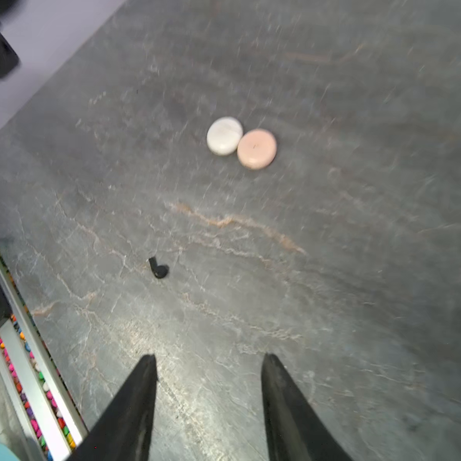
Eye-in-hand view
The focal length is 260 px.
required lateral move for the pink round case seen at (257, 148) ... right
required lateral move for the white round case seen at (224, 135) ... right
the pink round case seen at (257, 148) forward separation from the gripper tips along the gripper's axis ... 27.0 centimetres
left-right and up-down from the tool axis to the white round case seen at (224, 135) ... right 2.2 centimetres, then up 3.2 centimetres
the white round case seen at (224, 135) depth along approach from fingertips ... 29.9 centimetres
